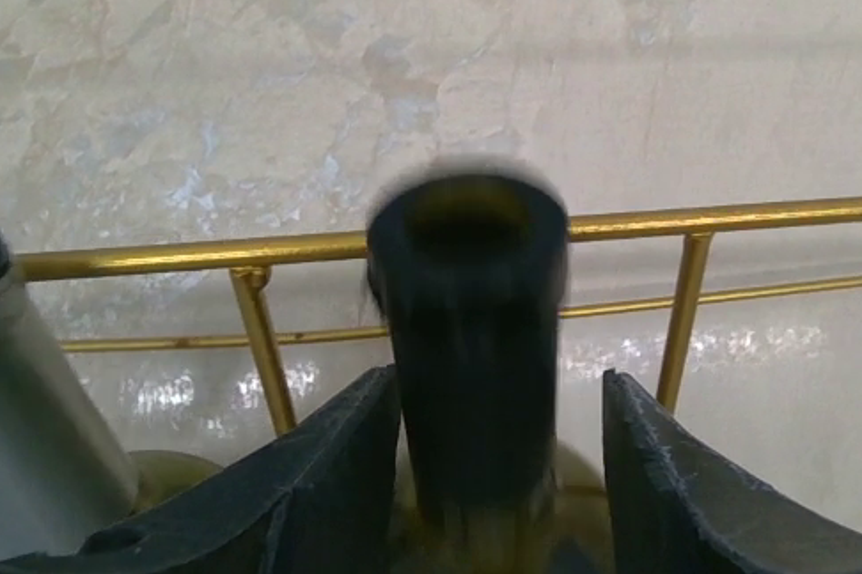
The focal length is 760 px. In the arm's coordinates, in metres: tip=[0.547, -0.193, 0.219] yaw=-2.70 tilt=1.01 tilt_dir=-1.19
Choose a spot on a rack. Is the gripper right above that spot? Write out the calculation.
Rack: at (249, 259)
Spot straight below the gripper: (499, 383)
Error right in the picture ≈ -0.044 m
Error up in the picture ≈ 0.021 m
Picture right, in the arm's axes = (cos(yaw), sin(yaw)) = (cos(-2.70), sin(-2.70)) = (-0.904, -0.427)
Picture up, in the arm's axes = (-sin(yaw), cos(yaw)) = (0.427, -0.904)
Move = error right * picture right + error up * picture up = -0.044 * (-0.904, -0.427) + 0.021 * (0.427, -0.904) = (0.049, 0.000) m
Target = tip + move = (0.547, -0.193) + (0.049, 0.000) = (0.596, -0.193) m
Length of the move = sqrt(0.049^2 + 0.000^2) = 0.049 m
Lined up (within 0.02 m)? 0.049 >= 0.02, so no
